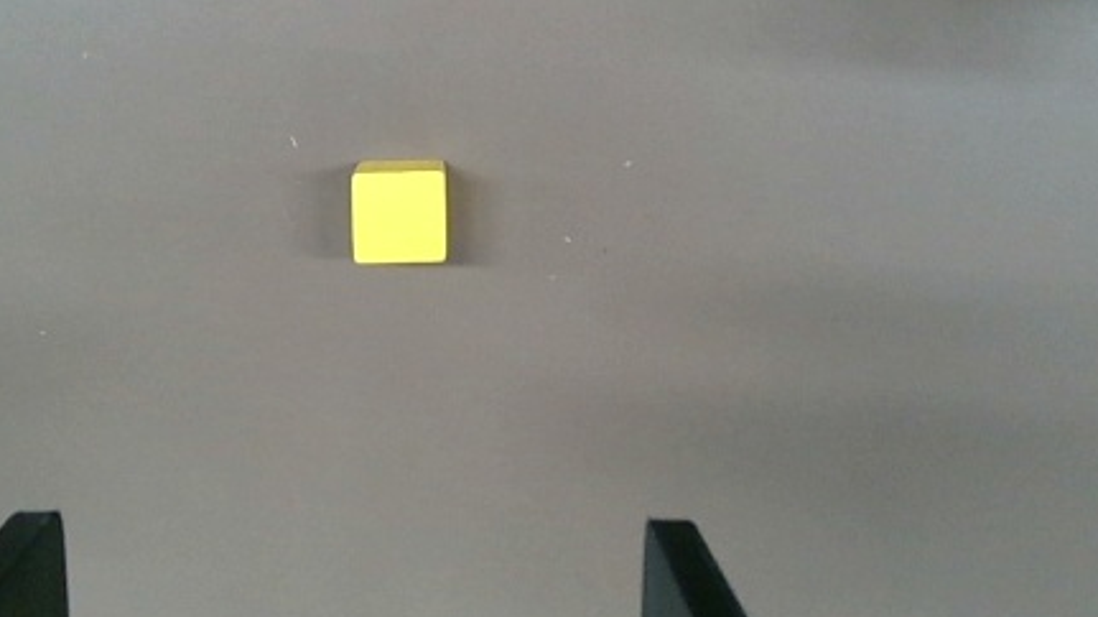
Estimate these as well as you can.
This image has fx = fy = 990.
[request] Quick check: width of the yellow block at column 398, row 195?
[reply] A gripper closing on the yellow block at column 398, row 195 needs an opening of about 5 centimeters.
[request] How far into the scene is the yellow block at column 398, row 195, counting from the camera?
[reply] The range from the camera to the yellow block at column 398, row 195 is 52 centimeters.
